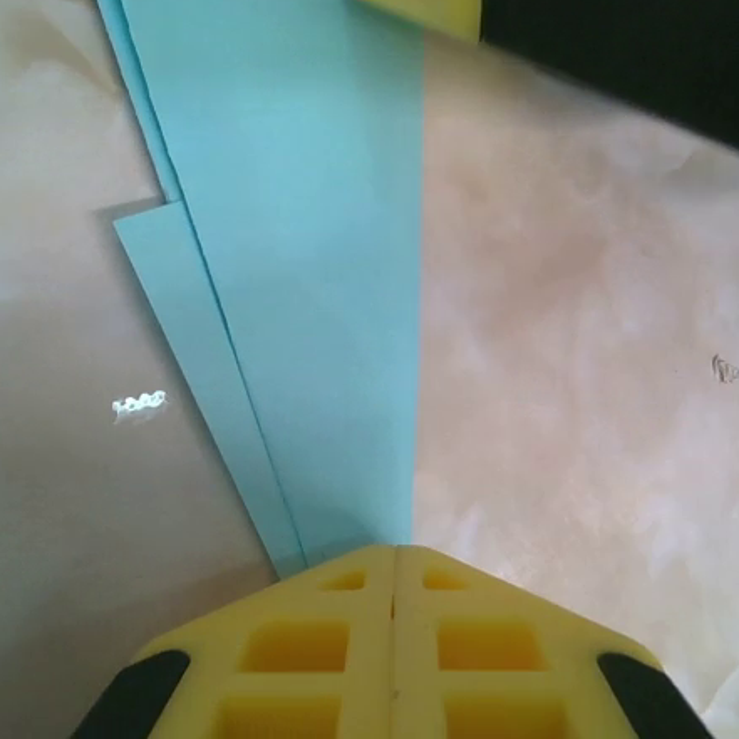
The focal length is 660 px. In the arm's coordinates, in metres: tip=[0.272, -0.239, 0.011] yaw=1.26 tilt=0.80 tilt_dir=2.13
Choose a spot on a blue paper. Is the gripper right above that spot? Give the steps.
Blue paper: pixel (287, 89)
Going straight down, the gripper lands at: (378, 578)
Error right in the image ≈ -0.018 m
Error up in the image ≈ 0.070 m
Image right, in the arm's axes = (cos(yaw), sin(yaw)) = (cos(1.26), sin(1.26)) = (0.306, 0.952)
Image up, in the arm's axes = (-sin(yaw), cos(yaw)) = (-0.952, 0.306)
Move = error right × image right + error up × image up = -0.018 × (0.306, 0.952) + 0.070 × (-0.952, 0.306) = (-0.072, 0.004) m
Goal = tip + move = (0.272, -0.239) + (-0.072, 0.004) = (0.200, -0.235) m
Length of the move = √((-0.072)² + 0.004²) = 0.072 m
Lined up (within 0.02 m)? 0.072 ≥ 0.02, so no
